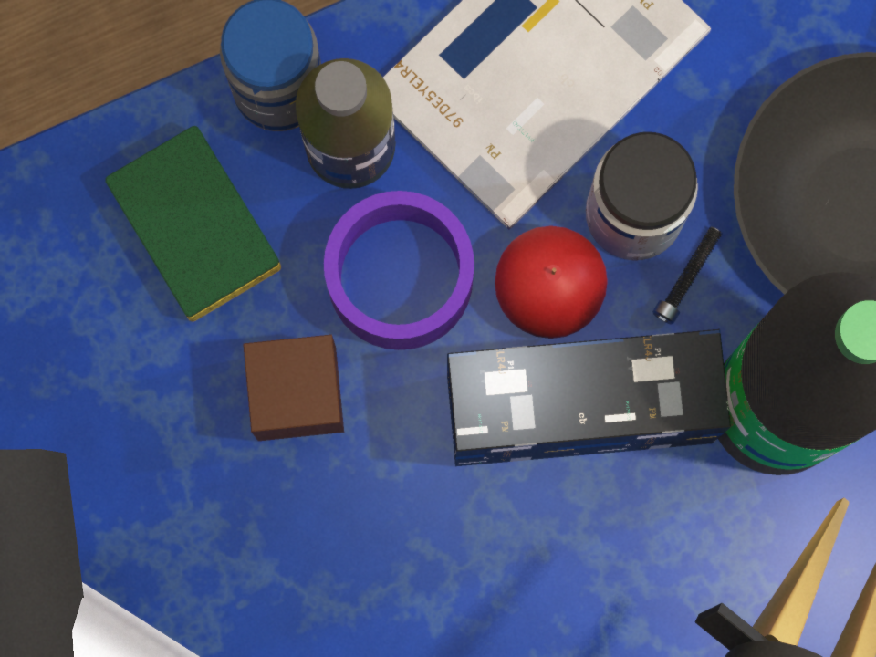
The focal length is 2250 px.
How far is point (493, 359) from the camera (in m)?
1.341
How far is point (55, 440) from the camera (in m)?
1.429
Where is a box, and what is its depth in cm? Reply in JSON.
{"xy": [588, 397], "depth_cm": 133.7}
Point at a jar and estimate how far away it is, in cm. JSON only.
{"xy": [641, 195], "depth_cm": 134.7}
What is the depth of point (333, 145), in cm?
135.1
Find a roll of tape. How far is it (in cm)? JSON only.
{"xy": [385, 213], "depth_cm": 142.3}
